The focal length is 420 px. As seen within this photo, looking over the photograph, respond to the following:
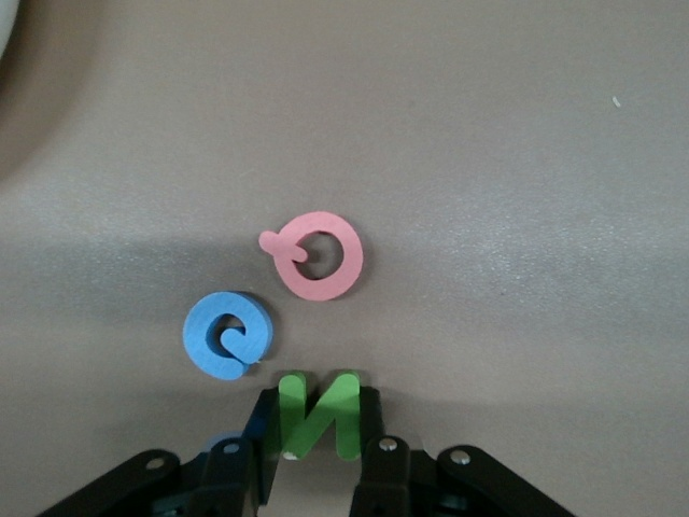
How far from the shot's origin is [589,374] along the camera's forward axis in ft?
0.51

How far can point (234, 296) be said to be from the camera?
0.505 feet

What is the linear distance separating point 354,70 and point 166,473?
148mm

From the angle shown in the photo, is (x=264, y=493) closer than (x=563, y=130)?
Yes

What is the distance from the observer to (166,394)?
0.16 metres

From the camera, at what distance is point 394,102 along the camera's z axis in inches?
6.31

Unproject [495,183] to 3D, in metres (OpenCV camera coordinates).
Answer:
(0.057, -0.029, 0.158)

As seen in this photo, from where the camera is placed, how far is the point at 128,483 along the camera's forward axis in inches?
3.95

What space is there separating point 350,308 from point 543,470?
0.310 ft

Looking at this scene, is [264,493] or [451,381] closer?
[264,493]

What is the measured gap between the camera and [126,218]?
0.16 meters

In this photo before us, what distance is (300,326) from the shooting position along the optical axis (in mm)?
161

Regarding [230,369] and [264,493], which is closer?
[264,493]

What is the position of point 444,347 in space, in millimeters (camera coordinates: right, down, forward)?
(37, 33, 158)

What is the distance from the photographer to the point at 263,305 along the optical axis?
0.530 feet

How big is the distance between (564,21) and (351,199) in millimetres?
106

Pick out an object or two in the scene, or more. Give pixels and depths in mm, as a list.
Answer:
- blue letter (227, 335): 154 mm

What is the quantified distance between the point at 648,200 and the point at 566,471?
10.6cm
